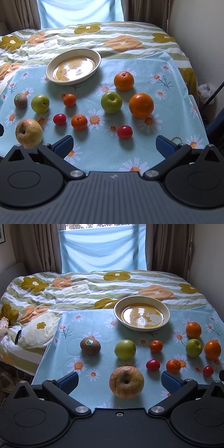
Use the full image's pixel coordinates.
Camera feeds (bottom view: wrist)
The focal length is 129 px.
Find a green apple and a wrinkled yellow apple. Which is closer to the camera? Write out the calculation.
Green apple: at (125, 349), depth ≈ 31.1 cm
Wrinkled yellow apple: at (126, 382), depth ≈ 24.7 cm
Depths: 24.7 < 31.1
Closer to the camera: wrinkled yellow apple
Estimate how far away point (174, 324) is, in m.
0.429
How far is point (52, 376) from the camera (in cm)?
30.8
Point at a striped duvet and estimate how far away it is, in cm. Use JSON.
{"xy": [87, 289], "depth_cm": 98.8}
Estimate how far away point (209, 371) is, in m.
0.279
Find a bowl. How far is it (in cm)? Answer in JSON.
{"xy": [167, 310], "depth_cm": 43.3}
